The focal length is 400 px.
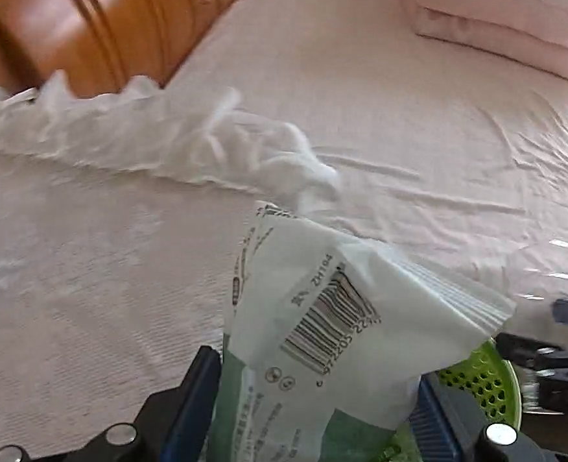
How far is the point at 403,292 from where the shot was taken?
0.281ft

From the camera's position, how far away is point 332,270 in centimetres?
8.6

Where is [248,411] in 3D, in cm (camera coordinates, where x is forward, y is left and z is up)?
(8.4, 0.9, -4.0)

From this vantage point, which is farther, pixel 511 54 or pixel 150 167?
pixel 511 54

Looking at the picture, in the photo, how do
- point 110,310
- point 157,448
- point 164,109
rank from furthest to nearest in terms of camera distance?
1. point 164,109
2. point 110,310
3. point 157,448

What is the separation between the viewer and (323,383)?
85 mm

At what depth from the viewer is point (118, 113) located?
12.38 inches

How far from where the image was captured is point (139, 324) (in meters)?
0.217

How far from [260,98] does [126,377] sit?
2.428 ft

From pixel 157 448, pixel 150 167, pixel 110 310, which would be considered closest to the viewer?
pixel 157 448

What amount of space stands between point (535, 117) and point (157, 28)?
0.943m

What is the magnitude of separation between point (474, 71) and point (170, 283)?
106.1 cm

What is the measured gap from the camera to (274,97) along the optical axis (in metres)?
0.844

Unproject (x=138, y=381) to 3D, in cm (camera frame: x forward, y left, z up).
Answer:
(19.7, 8.1, -8.0)

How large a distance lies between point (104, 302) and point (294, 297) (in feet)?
0.594

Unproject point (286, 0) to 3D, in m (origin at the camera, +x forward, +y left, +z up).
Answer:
(1.167, 0.001, 0.765)

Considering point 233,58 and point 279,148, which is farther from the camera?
point 233,58

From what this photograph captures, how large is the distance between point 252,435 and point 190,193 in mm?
211

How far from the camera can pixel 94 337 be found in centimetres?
21.2

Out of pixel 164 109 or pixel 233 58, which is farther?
pixel 233 58

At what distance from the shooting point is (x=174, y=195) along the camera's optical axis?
0.892ft

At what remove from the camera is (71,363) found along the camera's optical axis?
20.2cm

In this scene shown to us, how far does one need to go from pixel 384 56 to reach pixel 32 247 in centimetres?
96.9
